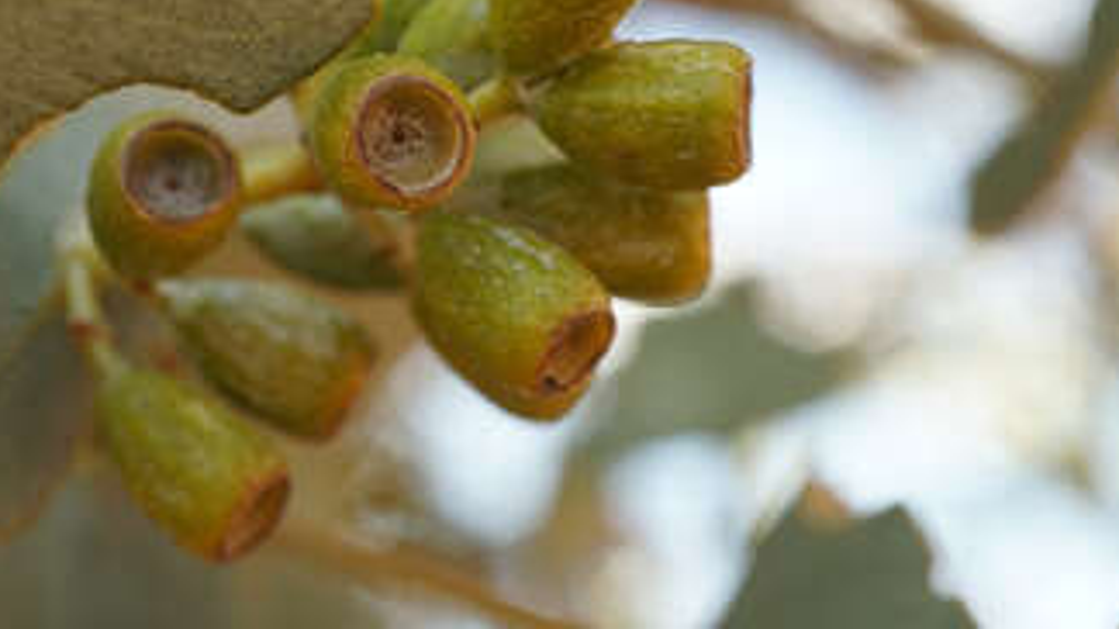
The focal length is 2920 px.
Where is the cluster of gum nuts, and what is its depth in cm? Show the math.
Position in the image: (416, 209)
Opposite edges: (98, 430), (720, 43)
Apparent size = sqrt((720 - 98)**2 + (430 - 43)**2) = 733 px
Real size ~ 4.0 cm
Distance = focal length * real size / apparent size = 2920 * 4.0 / 733 = 15.9 cm
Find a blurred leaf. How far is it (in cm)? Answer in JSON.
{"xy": [1075, 88], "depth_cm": 23.2}
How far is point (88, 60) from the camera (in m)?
0.145
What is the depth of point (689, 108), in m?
0.152
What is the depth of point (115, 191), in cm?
15.7
